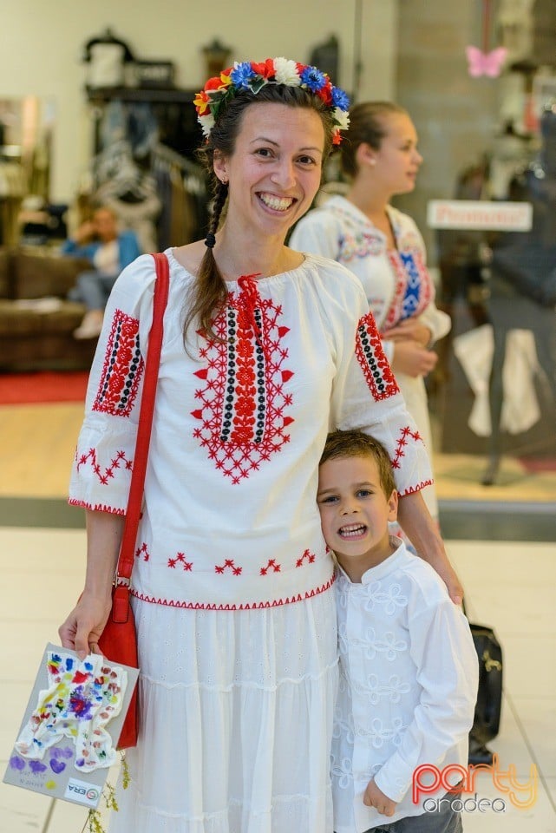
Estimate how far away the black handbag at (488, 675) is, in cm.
269.5
